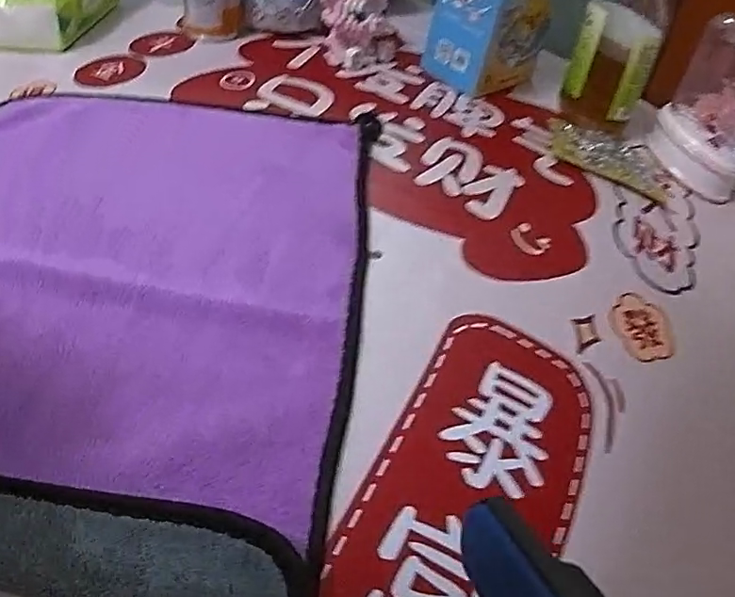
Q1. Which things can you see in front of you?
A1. I can see a purple and grey cloth, a blue box, containers of amber liquid, a clear dome on a white base, a shiny packet and a pink ornament on a printed table surface.

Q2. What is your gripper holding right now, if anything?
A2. Nothing that I can see

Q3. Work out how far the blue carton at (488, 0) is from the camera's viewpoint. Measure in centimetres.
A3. 42.6 cm

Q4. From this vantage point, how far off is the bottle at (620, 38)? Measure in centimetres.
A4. 43.5 cm

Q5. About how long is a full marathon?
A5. About 42.2 kilometres

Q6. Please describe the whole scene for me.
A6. A folded cloth, purple on one side and grey on the other with black edging, lies on a pale surface printed with red shapes and white Chinese characters. Along the back are several small items, including a blue box, containers of amber liquid and a clear dome with something pink inside. A dark blue and black tip pokes in at the bottom edge.

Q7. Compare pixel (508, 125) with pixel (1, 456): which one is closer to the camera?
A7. Pixel (1, 456)

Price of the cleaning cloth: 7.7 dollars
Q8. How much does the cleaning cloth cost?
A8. The cleaning cloth costs 7.7 dollars.

